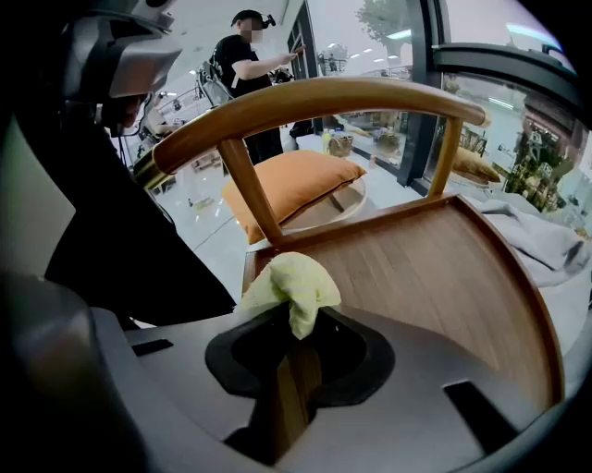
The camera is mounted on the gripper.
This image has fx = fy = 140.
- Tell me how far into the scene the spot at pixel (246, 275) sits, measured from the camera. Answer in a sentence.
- The distance between the lens and the spot at pixel (246, 275) is 12.4 cm.
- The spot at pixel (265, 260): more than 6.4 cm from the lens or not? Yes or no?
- yes
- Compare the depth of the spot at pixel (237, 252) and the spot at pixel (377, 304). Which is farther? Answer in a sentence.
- Looking at the spot at pixel (237, 252) and the spot at pixel (377, 304), the one further back is the spot at pixel (237, 252).
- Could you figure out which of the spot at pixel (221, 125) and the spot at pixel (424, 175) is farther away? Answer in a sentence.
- Comparing how far the spot at pixel (221, 125) and the spot at pixel (424, 175) are from the camera, the farther is the spot at pixel (424, 175).
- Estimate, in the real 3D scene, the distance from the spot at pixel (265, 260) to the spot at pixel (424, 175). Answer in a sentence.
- Between the spot at pixel (265, 260) and the spot at pixel (424, 175), the distance is 89.9 cm.
